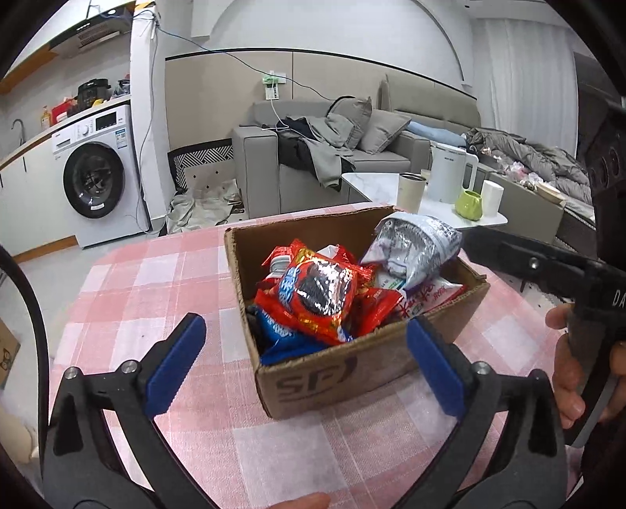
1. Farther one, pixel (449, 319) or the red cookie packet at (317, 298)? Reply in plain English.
Comparing how far pixel (449, 319) and the red cookie packet at (317, 298) are from the camera, the farther is pixel (449, 319).
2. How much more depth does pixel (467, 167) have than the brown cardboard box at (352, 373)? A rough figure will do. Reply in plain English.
With the brown cardboard box at (352, 373) set to zero depth, pixel (467, 167) sits at 869mm.
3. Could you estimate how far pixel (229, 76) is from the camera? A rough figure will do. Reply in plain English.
Pixel (229, 76) appears at a camera distance of 2024mm.
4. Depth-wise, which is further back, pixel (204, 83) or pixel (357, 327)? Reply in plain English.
In terms of distance to the camera, between pixel (204, 83) and pixel (357, 327) the larger belongs to pixel (204, 83).
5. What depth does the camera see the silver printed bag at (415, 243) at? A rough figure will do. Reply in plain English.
Looking through the camera, the silver printed bag at (415, 243) is about 196mm away.
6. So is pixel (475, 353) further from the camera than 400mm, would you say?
no
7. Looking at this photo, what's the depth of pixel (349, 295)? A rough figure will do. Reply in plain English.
In camera coordinates, pixel (349, 295) has a depth of 178mm.
